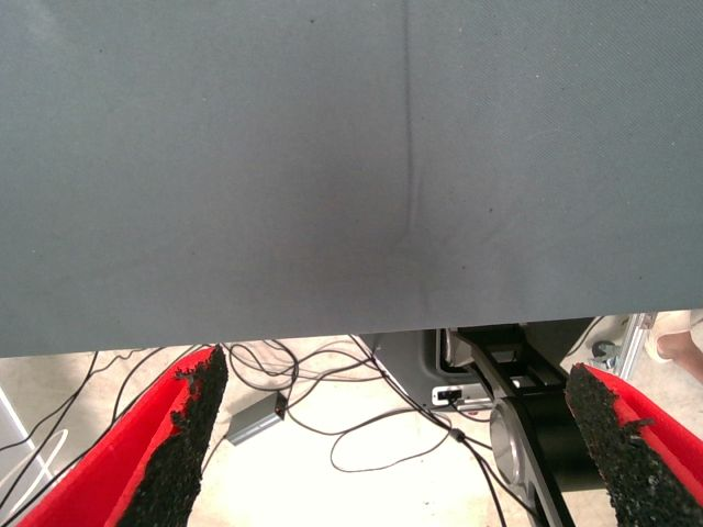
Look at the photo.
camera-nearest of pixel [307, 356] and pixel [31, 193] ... Pixel [31, 193].
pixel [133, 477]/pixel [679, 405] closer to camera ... Pixel [133, 477].
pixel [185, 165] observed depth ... 22.2 centimetres.
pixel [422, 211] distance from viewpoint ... 23.9 centimetres.
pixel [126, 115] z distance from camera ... 21.0 centimetres.
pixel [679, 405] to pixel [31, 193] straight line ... 185.1 centimetres.
